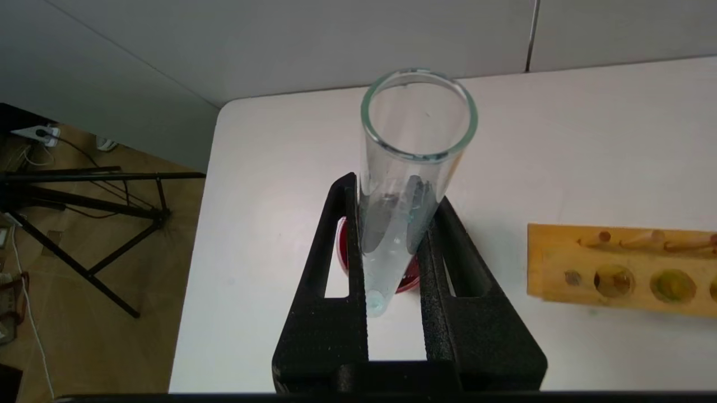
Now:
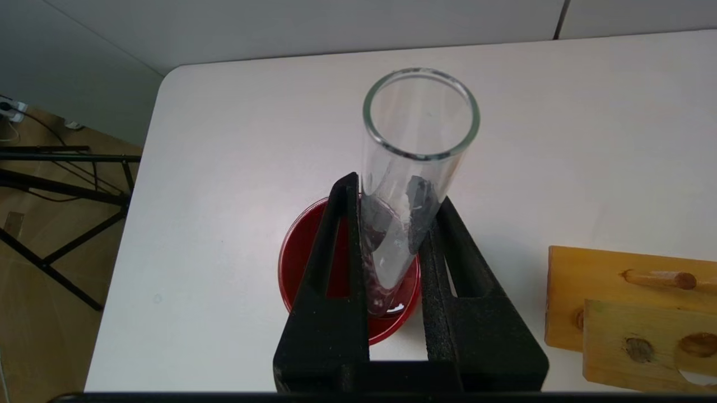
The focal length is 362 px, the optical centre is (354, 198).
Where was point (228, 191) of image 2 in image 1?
[280, 197]
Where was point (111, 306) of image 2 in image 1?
[190, 292]
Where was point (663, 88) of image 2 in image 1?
[606, 104]
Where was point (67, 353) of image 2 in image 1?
[109, 358]
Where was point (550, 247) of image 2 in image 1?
[528, 224]
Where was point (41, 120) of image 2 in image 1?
[74, 144]
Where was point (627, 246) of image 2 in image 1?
[584, 221]
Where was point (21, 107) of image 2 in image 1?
[55, 133]
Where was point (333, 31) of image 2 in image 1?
[358, 71]
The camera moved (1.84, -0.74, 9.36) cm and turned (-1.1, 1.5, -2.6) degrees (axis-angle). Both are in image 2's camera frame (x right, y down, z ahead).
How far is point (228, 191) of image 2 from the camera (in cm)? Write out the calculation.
Same point in image 1: (280, 197)
Lens distortion: small
Corrected for the turn = (280, 197) rotated by (1.1, -1.5, 2.6) degrees = (270, 186)
Shift in x = 270 - 228 = 42 px
Pixels from centre = 270 - 354 = -84 px
Depth = (focal length * move right - pixels from centre * move ahead) / shift = (362 * 1.84 - (-84) * 9.36) / 42 = (666.08 - (-786.24)) / 42 = 1452.32 / 42 = 34.6 cm
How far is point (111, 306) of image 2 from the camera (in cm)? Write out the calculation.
Same point in image 1: (190, 292)
Lens distortion: small
Corrected for the turn = (190, 292) rotated by (1.1, -1.5, 2.6) degrees = (175, 278)
Shift in x = 175 - 111 = 64 px
Pixels from centre = 175 - 354 = -179 px
Depth = (focal length * move right - pixels from centre * move ahead) / shift = (362 * 1.84 - (-179) * 9.36) / 64 = (666.08 - (-1675.44)) / 64 = 2341.52 / 64 = 36.6 cm
